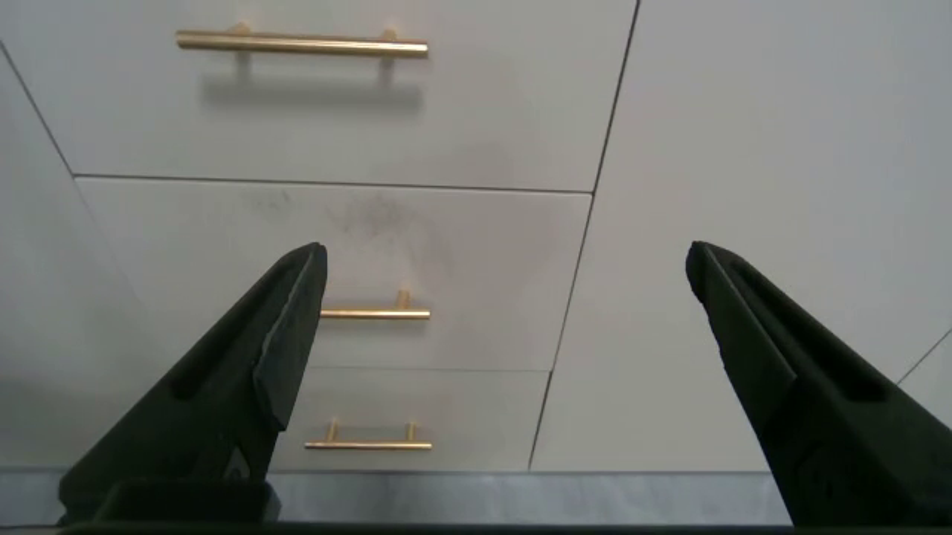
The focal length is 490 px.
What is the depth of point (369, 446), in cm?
65.3
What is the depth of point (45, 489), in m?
0.72
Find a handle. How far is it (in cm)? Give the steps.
Pixel: (235, 39)
Edges: (176, 35), (427, 45)
Span in pixels = √((427 − 176)² + (45 − 35)²) = 251 px
Real span ≈ 15.7 cm
Distance from the camera = focal length × real span ÷ span in pixels = 490 × 15.7 ÷ 251 = 30.6 cm
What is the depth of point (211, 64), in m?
0.33
